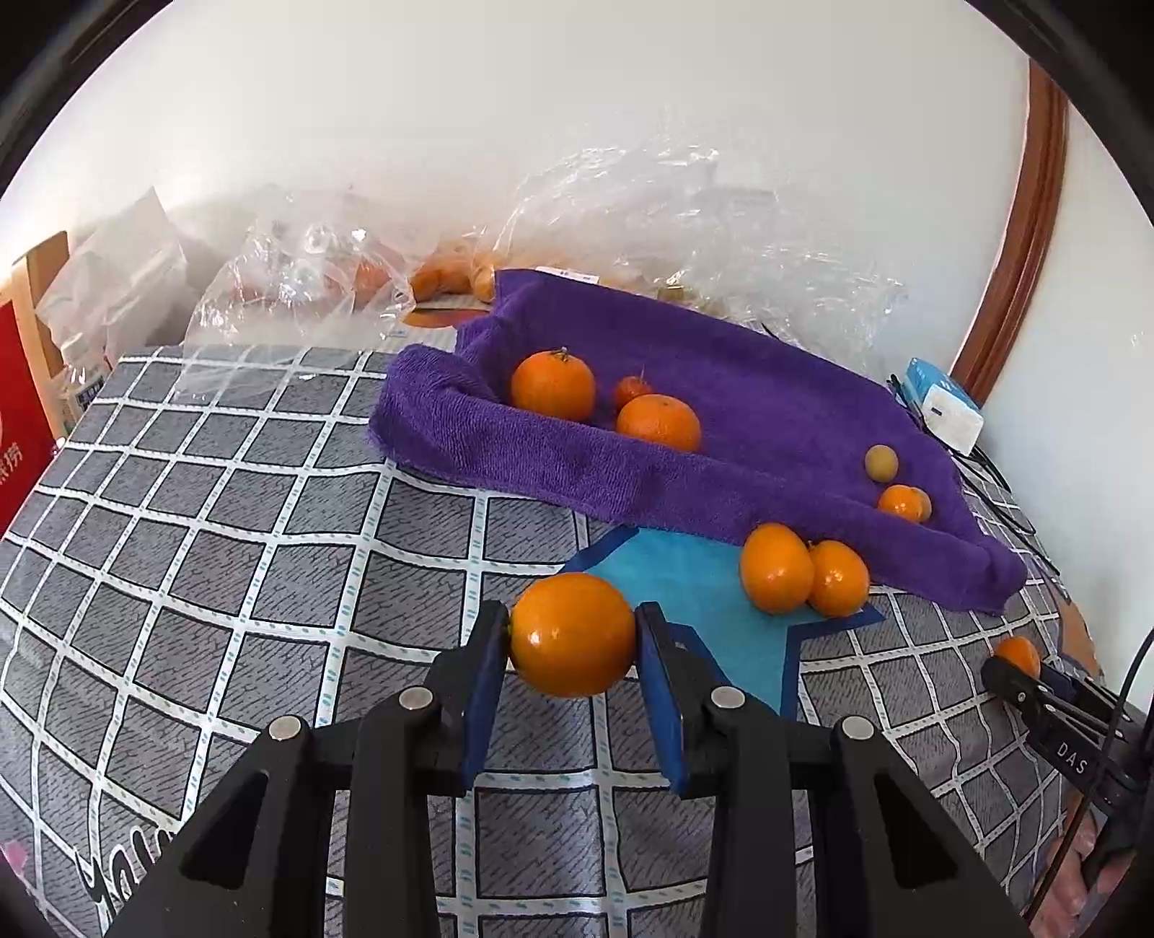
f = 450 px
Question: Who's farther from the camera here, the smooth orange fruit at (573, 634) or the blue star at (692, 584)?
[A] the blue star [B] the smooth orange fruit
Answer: [A] the blue star

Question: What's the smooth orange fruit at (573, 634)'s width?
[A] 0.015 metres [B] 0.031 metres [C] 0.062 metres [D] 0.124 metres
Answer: [B] 0.031 metres

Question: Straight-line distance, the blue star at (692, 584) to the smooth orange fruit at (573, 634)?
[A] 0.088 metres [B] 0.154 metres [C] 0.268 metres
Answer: [A] 0.088 metres

